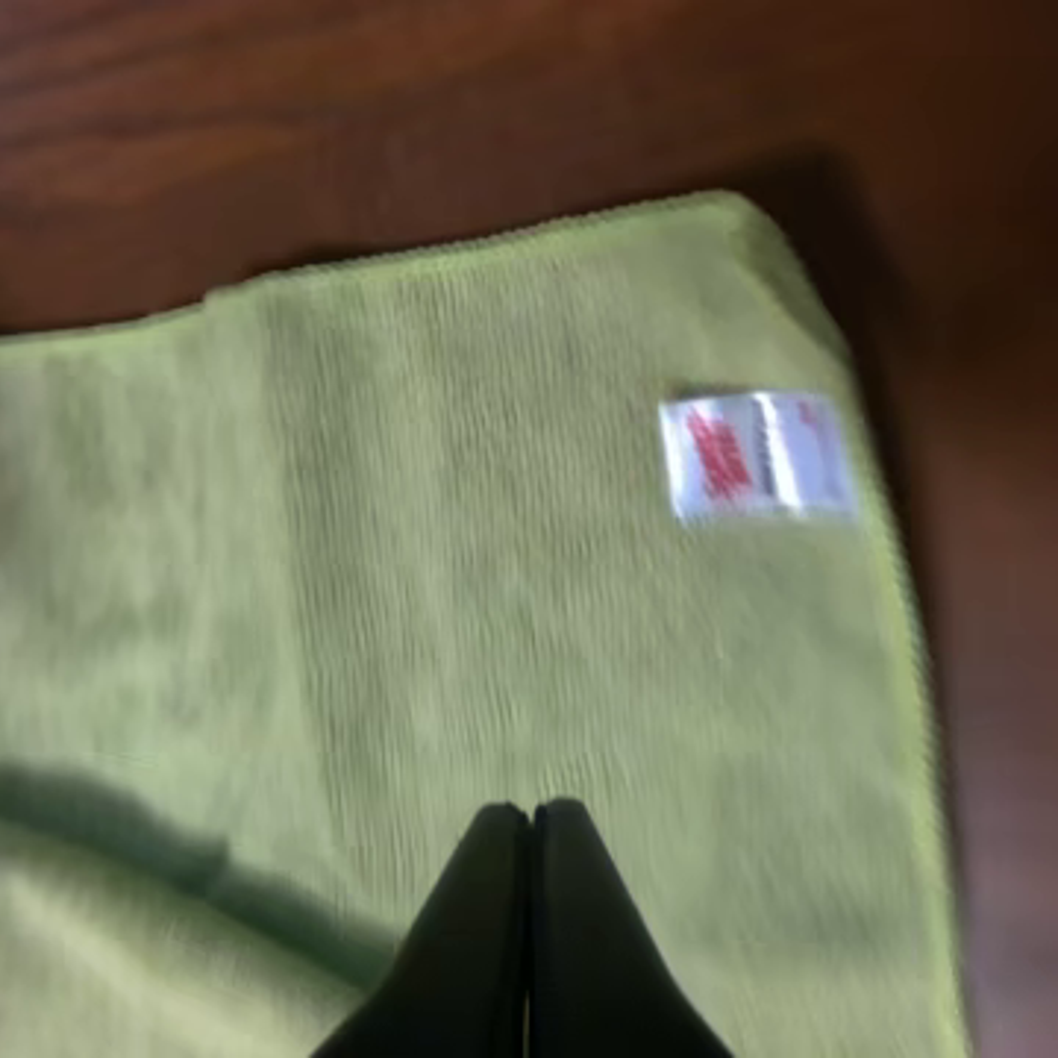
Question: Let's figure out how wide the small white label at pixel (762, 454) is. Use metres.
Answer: 0.023 metres

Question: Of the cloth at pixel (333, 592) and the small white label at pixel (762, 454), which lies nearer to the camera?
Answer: the small white label

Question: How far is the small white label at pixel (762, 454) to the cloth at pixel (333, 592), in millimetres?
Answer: 102 millimetres

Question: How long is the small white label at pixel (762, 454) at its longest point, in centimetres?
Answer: 3.4 centimetres

